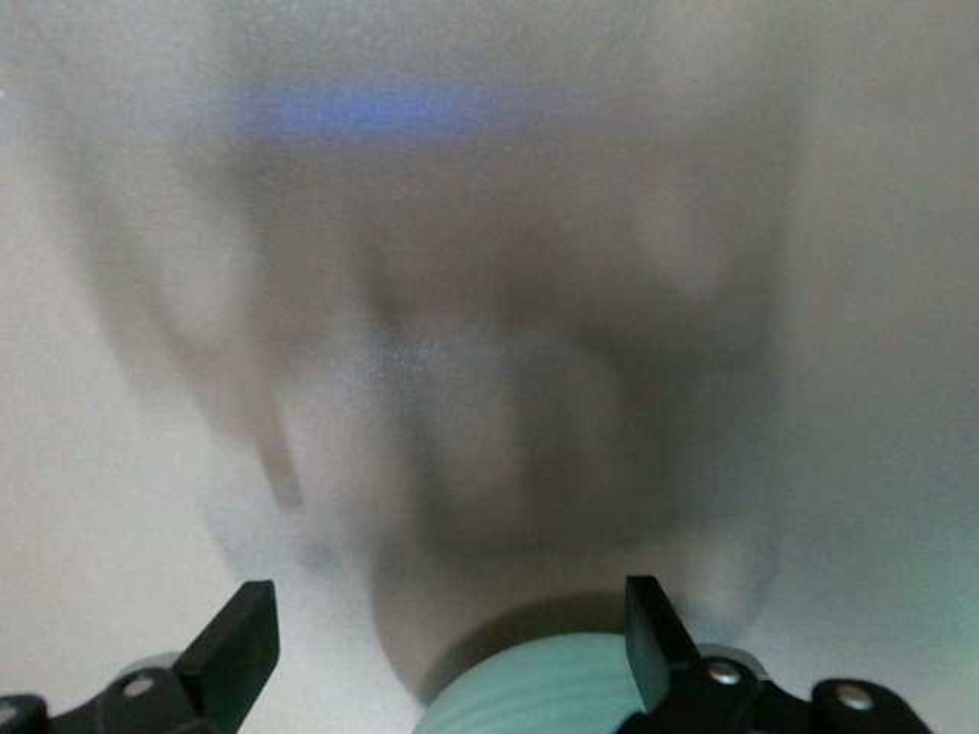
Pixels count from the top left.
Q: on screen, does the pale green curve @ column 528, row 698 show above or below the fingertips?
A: below
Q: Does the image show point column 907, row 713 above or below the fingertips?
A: below
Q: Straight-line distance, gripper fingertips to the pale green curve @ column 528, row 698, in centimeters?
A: approx. 4.1 centimeters
